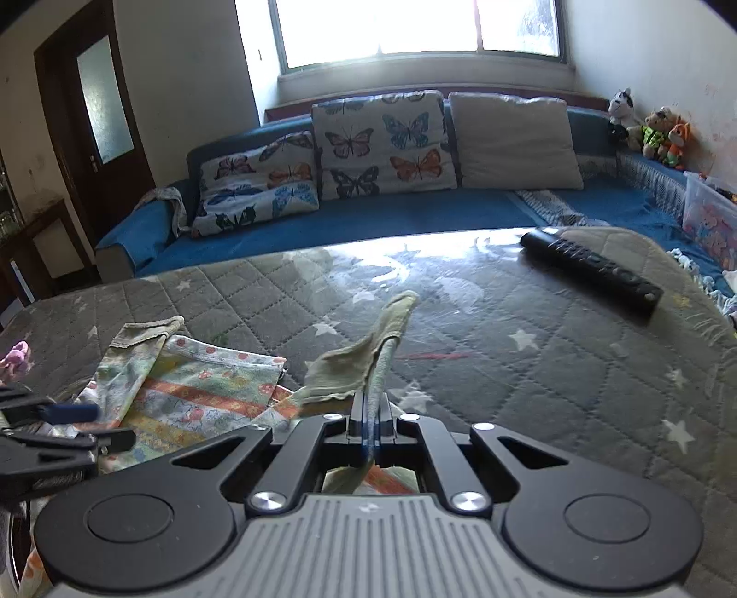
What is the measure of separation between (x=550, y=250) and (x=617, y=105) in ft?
6.02

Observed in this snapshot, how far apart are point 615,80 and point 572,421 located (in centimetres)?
230.8

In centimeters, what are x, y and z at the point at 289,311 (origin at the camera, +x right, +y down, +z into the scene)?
(-7.5, -0.6, 31.8)

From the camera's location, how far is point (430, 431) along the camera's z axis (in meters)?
0.09

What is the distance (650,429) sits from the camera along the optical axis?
16.3 cm

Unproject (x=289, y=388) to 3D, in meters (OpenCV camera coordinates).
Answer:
(-0.058, 0.052, 0.243)

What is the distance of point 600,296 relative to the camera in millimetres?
271

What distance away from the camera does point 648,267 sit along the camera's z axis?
0.29 meters

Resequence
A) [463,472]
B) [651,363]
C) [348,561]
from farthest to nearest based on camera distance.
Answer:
[651,363]
[463,472]
[348,561]

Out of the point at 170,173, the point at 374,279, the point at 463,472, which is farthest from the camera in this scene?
the point at 170,173

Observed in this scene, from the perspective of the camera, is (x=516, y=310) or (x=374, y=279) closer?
(x=516, y=310)

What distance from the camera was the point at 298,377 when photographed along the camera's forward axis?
0.822ft

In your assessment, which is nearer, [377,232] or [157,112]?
[377,232]

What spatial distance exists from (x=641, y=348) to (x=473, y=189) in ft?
4.52

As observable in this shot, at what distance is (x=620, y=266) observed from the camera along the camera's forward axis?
274mm

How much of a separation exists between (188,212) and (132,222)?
342 mm

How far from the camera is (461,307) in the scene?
0.945 ft

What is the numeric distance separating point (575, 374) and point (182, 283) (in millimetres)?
442

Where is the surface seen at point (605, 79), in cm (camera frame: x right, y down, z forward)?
(150.2, -150.9, 135.9)

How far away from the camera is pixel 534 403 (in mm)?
203

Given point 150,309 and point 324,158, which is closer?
point 150,309

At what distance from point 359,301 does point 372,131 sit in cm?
134.0

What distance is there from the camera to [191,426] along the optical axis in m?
0.23
